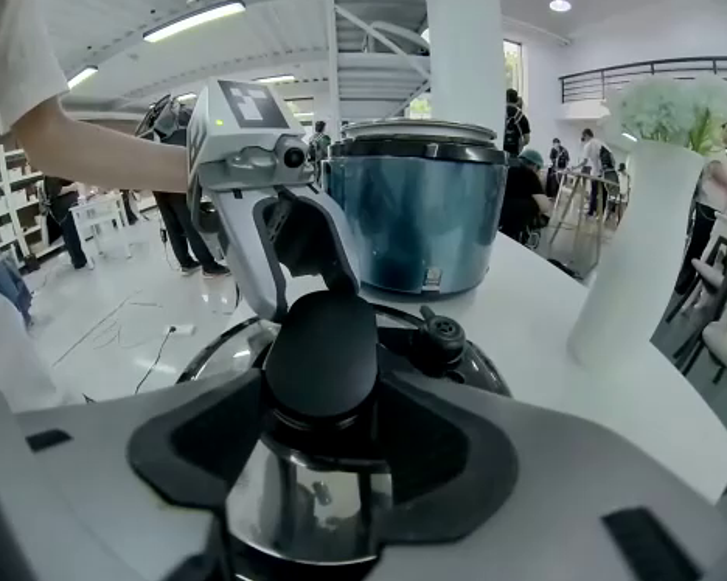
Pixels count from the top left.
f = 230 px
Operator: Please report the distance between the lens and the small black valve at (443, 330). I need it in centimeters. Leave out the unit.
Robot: 15.0
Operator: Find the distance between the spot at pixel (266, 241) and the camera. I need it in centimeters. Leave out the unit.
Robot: 14.2
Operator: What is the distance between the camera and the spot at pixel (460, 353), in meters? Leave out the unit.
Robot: 0.151
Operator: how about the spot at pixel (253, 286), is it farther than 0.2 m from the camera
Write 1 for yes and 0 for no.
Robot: 0
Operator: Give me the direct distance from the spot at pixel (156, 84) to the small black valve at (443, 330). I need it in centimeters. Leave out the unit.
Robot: 593.3
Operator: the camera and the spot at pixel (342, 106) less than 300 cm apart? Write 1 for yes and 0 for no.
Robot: 1
